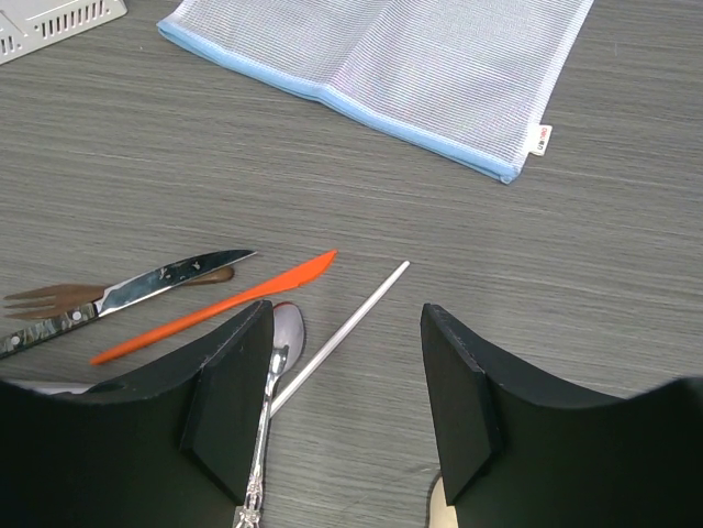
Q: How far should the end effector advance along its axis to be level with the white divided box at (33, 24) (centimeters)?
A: 29.5 centimeters
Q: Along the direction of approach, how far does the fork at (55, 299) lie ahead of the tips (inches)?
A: 3.8 inches
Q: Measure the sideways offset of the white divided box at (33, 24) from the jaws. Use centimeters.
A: 26.3 centimeters left
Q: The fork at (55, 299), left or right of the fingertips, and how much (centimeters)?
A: 21.5 centimeters left
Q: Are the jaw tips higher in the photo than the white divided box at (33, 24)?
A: no
